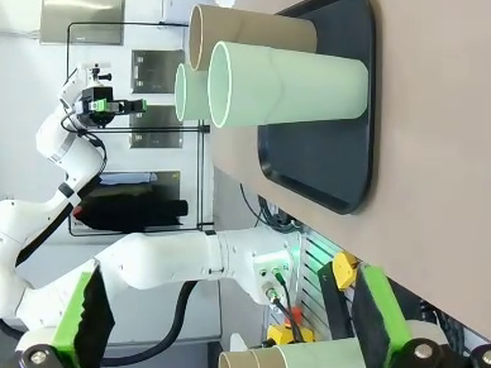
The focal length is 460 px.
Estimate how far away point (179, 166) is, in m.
4.309
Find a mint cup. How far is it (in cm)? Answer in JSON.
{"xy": [260, 85], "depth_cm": 42.4}
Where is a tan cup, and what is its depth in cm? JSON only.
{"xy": [214, 24], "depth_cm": 53.9}
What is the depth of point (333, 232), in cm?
55.4
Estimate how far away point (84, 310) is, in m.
0.115
